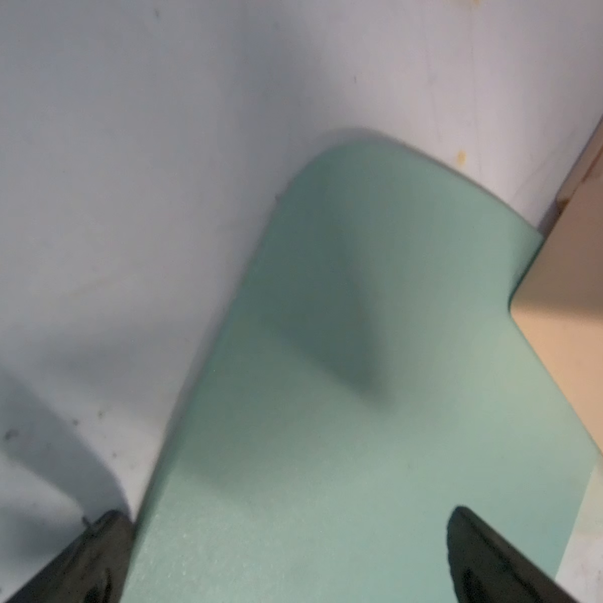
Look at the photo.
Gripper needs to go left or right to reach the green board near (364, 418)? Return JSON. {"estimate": "right"}
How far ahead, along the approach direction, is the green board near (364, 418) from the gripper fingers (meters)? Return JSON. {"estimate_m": 0.025}
